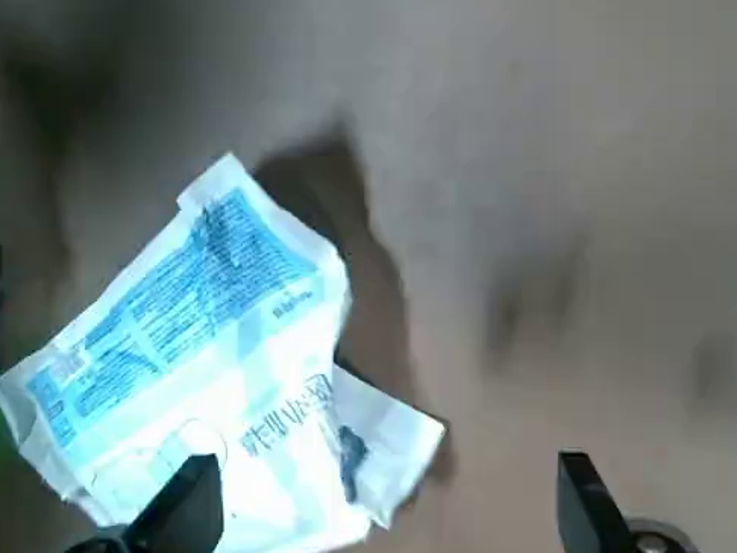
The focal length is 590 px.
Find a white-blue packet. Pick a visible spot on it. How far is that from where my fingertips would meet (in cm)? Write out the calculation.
Where the fingertips would meet: at (394, 461), depth ~ 15.6 cm
White-blue packet: at (199, 374), depth ~ 22.3 cm
Ahead = object depth - fingertip depth = 22.3 - 15.6 = 6.7 cm
Right of the fingertips ~ -7.8 cm
Down from the fingertips ~ -0.9 cm
Distance = sqrt(ahead**2 + right**2 + down**2) = sqrt(6.7**2 + (-7.8)**2 + (-0.9)**2) = 10.3 cm
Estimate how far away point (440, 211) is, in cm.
18.4
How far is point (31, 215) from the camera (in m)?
0.263
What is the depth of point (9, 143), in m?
0.253
